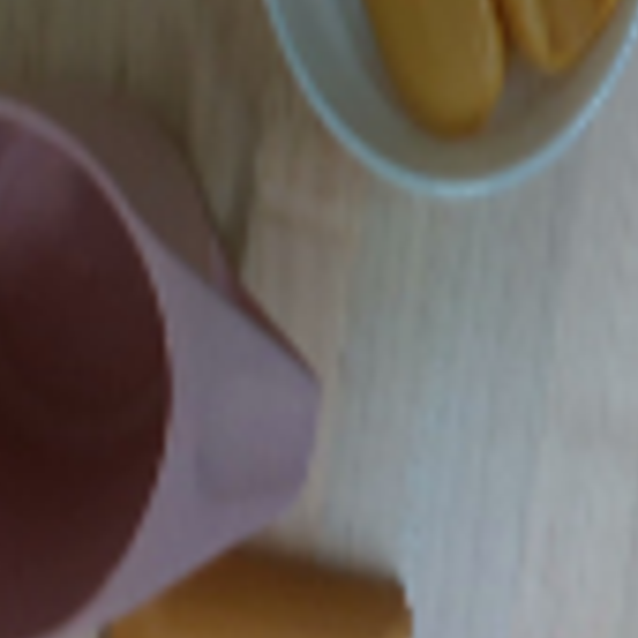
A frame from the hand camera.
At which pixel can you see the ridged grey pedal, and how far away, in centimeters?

No ridged grey pedal in view, so I can't say.

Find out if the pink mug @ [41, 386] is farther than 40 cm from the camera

No

